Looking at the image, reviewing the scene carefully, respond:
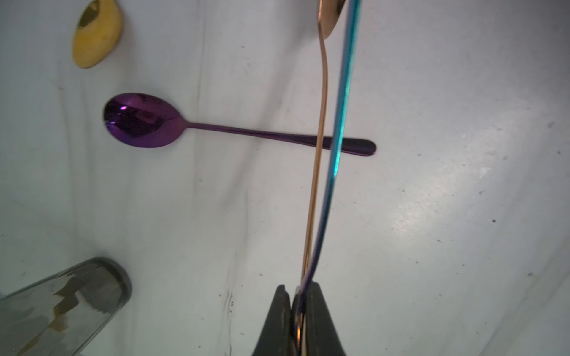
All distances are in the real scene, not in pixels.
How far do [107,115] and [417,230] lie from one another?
0.25m

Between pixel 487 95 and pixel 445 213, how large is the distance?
8.2 cm

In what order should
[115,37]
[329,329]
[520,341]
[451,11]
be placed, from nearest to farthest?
[329,329] → [451,11] → [115,37] → [520,341]

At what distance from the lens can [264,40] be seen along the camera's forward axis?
0.462 feet

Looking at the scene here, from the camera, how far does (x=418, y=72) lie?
13.5 centimetres

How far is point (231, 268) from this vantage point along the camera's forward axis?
18.7cm

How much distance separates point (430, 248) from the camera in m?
0.16

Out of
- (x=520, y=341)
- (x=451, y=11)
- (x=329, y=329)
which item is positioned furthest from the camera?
(x=520, y=341)

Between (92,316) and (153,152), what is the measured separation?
139 mm

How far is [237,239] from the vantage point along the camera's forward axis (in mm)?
179

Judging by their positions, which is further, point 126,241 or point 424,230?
point 126,241

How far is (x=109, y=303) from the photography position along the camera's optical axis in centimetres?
18.3

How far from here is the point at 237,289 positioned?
0.627 ft

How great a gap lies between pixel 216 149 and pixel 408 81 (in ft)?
0.49

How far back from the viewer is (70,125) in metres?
0.17

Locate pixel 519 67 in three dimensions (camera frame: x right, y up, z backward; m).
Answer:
(0.145, 0.067, -0.128)

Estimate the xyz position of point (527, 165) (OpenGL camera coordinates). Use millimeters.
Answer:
(165, 9, -142)

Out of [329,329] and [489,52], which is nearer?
[329,329]

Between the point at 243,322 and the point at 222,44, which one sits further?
the point at 243,322

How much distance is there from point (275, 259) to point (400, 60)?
173mm

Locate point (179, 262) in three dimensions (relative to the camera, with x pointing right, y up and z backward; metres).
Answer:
(-0.110, -0.075, -0.192)

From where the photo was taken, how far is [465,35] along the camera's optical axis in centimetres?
12.8

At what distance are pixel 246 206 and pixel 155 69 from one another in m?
0.12
